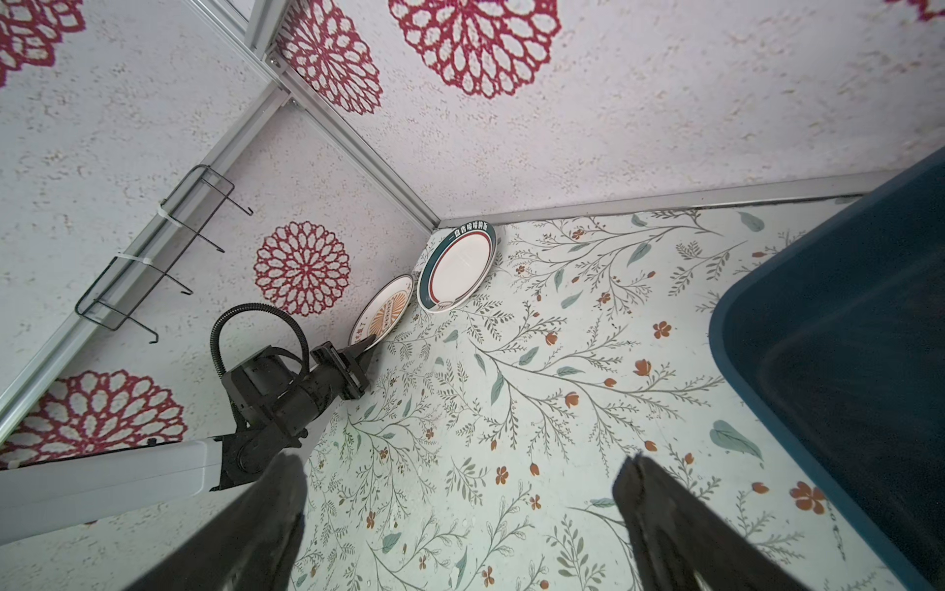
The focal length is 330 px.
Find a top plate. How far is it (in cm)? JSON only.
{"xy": [460, 259], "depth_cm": 59.8}
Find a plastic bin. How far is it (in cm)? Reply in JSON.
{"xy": [828, 329], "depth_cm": 23.5}
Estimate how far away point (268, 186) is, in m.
0.58
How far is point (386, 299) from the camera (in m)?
0.69
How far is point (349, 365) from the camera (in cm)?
54.3
